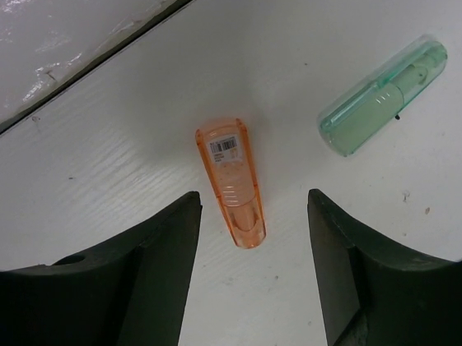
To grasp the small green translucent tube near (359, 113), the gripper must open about 1.1 inches.
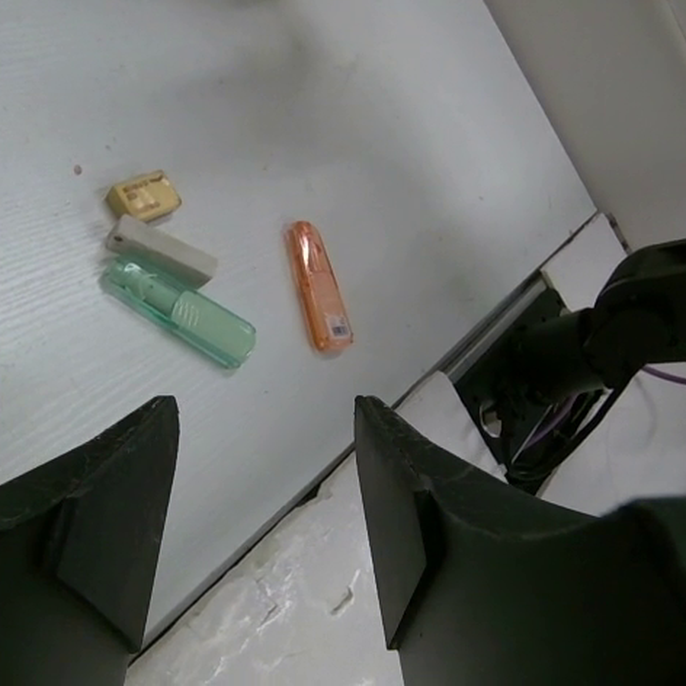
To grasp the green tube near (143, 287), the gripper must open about 0.9 inches.
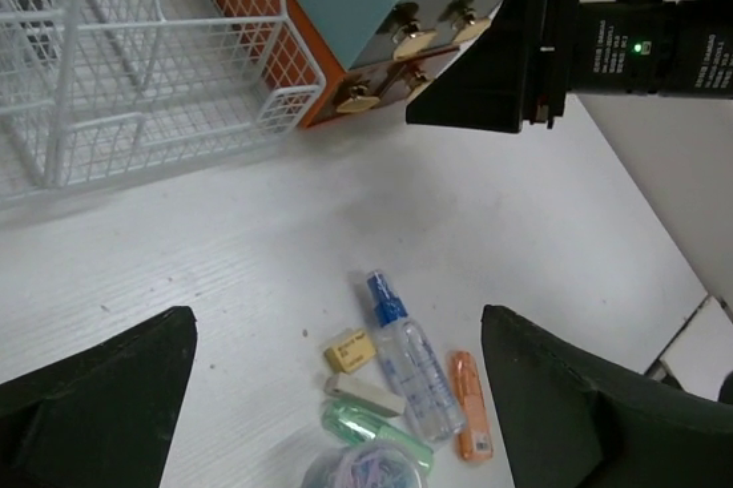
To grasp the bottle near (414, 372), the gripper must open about 1.5 inches.
